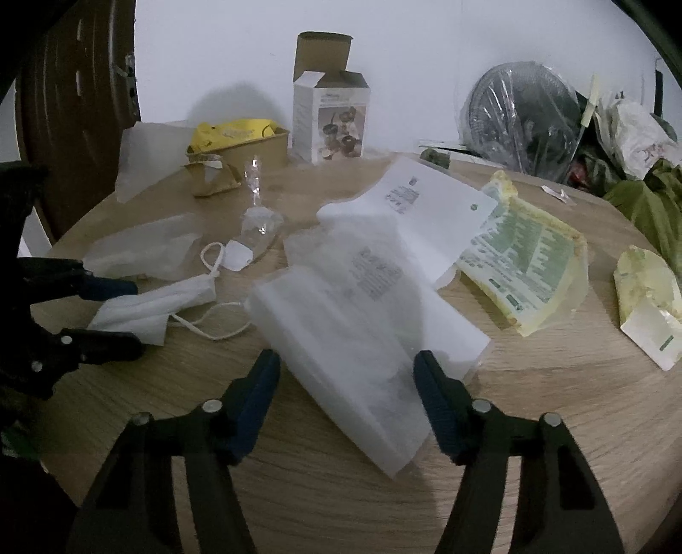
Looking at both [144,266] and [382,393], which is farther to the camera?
[144,266]

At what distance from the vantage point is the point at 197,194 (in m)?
0.29

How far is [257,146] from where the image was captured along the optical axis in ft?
1.06

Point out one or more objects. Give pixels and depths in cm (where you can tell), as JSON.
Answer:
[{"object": "translucent white plastic bag", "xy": [362, 315], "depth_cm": 12.5}, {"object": "yellow-green printed bag", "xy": [524, 260], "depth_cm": 14.6}, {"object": "white sheet", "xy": [431, 213], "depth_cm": 18.4}, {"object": "wrapped fan", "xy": [524, 115], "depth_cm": 44.7}, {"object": "torn yellow packet", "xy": [648, 298]}]

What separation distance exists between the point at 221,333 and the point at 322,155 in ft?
1.04

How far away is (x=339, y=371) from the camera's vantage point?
0.347 ft

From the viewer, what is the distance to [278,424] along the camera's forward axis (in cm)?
10.8

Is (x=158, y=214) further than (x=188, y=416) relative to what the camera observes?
Yes

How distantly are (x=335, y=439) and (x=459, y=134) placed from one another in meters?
0.82

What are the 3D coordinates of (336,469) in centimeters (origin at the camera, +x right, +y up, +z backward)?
(-0.4, -8.1, -9.3)

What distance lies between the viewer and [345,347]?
113mm

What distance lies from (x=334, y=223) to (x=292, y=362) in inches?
4.55

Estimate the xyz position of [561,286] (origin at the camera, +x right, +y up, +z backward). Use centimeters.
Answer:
(13.9, -0.1, -12.5)

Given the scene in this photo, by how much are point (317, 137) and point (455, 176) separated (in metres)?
0.22

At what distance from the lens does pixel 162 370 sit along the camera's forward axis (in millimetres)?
124

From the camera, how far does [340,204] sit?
219 mm

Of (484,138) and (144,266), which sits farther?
(484,138)

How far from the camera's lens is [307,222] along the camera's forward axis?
24.2cm
